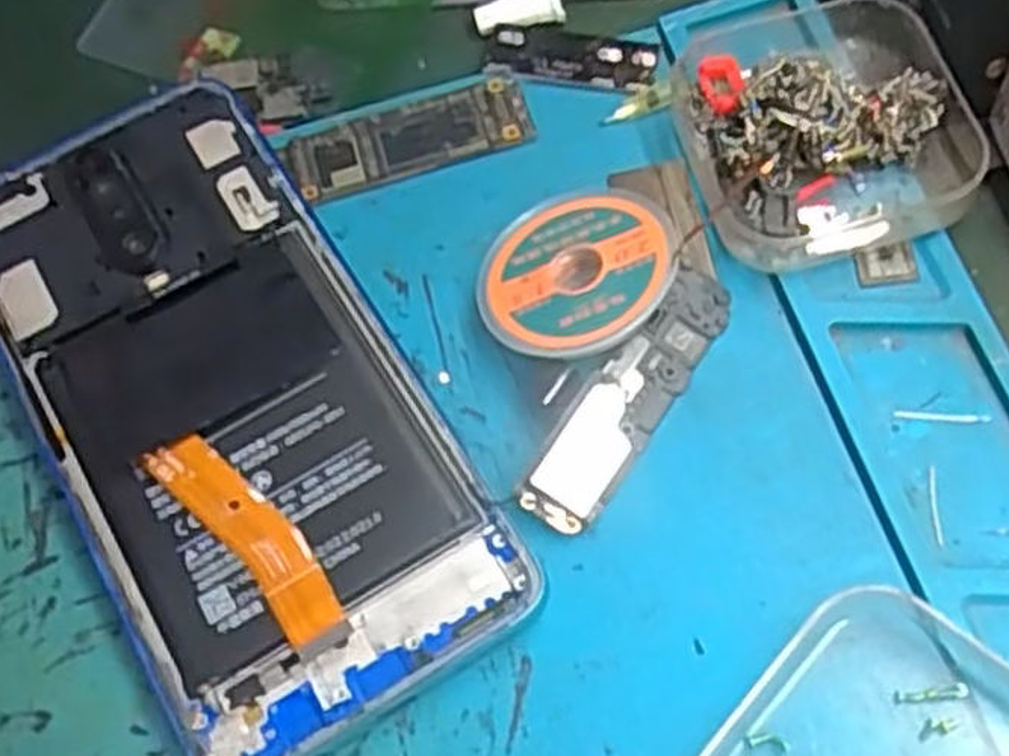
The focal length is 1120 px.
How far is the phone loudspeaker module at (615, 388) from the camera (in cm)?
24.3
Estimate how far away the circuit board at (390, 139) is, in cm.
27.6
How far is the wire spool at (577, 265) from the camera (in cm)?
24.9
